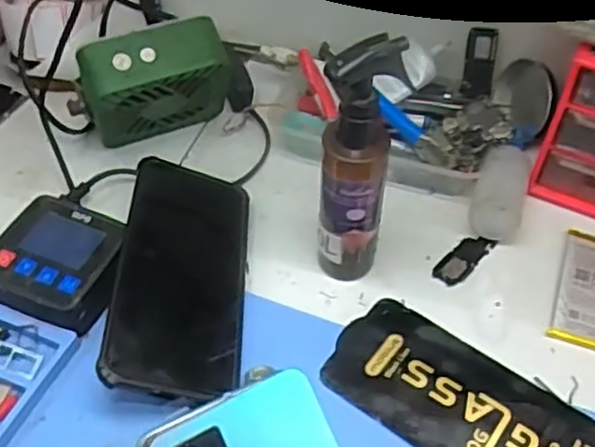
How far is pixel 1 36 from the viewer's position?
0.572 m

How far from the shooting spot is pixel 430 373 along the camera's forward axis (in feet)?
1.310

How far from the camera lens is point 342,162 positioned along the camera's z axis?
1.275 feet

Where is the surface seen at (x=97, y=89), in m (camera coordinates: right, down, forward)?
(-0.130, -0.087, 0.457)

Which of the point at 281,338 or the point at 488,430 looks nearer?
the point at 488,430

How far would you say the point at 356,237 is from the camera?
1.400 feet

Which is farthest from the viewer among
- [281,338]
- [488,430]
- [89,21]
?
[89,21]

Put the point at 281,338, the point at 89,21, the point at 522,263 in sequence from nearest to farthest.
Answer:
the point at 281,338 < the point at 522,263 < the point at 89,21

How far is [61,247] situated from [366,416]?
0.205 meters

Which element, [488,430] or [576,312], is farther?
[576,312]

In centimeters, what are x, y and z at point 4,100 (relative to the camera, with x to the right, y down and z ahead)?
(-23.6, -9.9, 57.1)

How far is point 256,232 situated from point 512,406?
20.4cm

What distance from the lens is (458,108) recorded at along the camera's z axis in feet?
1.687

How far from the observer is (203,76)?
0.482 m

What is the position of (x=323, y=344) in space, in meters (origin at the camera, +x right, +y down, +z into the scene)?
(0.016, 0.073, 0.416)

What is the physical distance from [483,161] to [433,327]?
13.9cm

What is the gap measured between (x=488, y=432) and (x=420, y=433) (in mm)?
38

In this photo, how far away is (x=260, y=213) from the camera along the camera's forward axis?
493 millimetres

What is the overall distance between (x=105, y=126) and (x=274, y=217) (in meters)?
0.135

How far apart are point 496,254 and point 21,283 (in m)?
0.302

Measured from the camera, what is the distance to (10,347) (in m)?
0.407

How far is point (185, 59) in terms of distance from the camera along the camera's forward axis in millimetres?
468

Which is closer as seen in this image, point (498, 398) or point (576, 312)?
point (498, 398)
